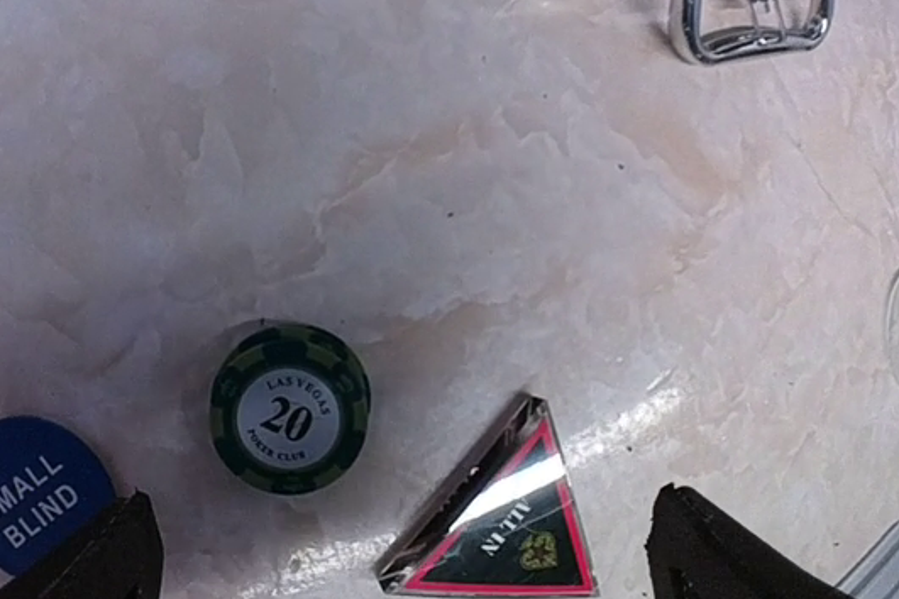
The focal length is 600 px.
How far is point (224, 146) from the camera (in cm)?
15.7
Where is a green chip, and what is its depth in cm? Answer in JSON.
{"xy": [288, 413], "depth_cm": 14.2}
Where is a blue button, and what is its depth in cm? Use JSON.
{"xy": [33, 483], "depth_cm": 13.0}
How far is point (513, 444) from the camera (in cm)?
15.6
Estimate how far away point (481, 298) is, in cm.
16.8
